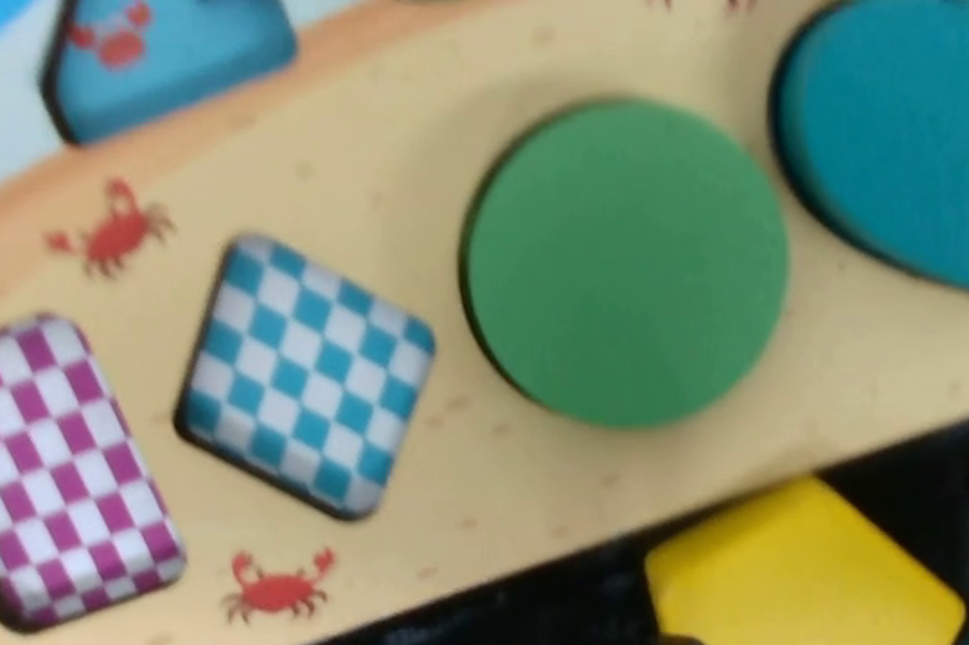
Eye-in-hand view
Pretend the robot grabs the green circle and brings it to the yellow pentagon. Does the gripper carry it left or right in the frame? Format: JSON
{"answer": "right"}

Does the green circle stay within the width that fits between gripper fingers opened to 52 millimeters? Format: JSON
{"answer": true}

The yellow pentagon doesn't move. Which direction in the frame, up or down, does the green circle have to travel to reach it? Format: JSON
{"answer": "down"}

